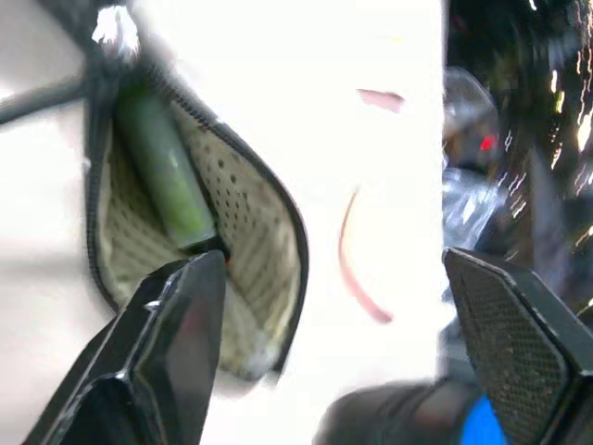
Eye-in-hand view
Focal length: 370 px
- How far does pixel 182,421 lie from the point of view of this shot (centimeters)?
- 6.7 centimeters.
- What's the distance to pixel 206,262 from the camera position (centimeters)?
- 8.9 centimeters.
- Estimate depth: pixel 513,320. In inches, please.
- 2.7 inches.
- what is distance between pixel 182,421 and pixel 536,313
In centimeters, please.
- 6.7 centimeters.
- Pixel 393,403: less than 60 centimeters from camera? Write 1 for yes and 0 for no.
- 1
